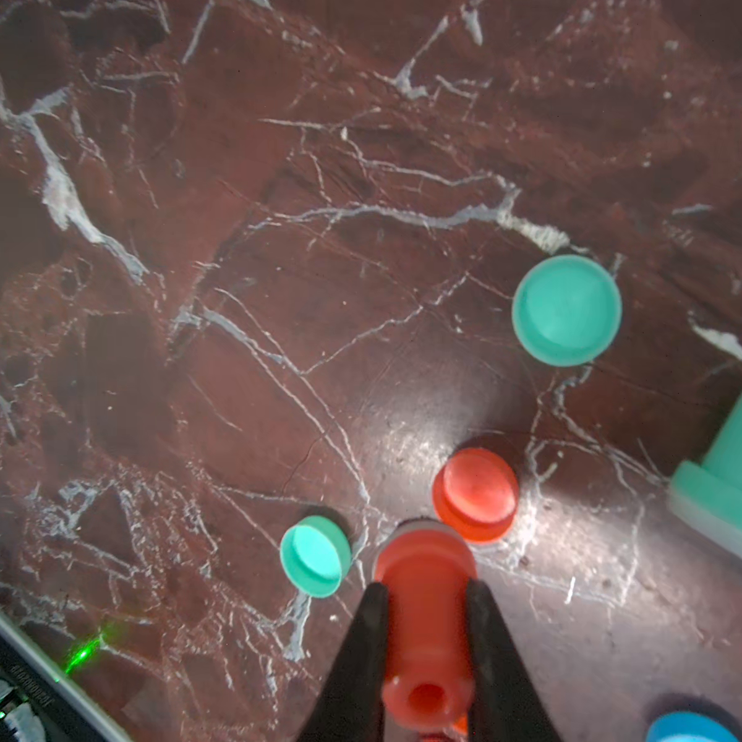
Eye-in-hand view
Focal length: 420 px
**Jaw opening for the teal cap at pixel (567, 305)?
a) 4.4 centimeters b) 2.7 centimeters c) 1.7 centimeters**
b

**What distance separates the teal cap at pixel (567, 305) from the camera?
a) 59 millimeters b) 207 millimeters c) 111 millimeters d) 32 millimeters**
c

